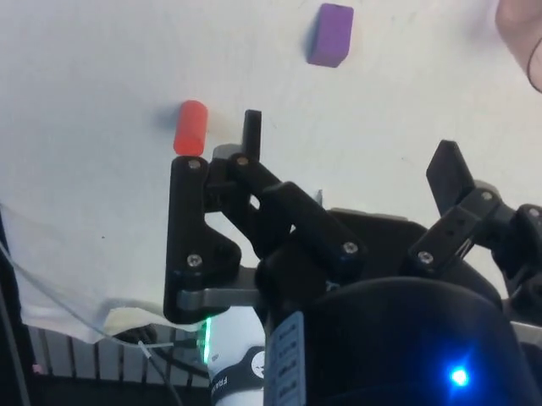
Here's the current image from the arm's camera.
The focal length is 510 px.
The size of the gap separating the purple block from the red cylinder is 0.110 metres.
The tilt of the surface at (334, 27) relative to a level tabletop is 44 degrees.
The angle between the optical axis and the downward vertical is 43 degrees.
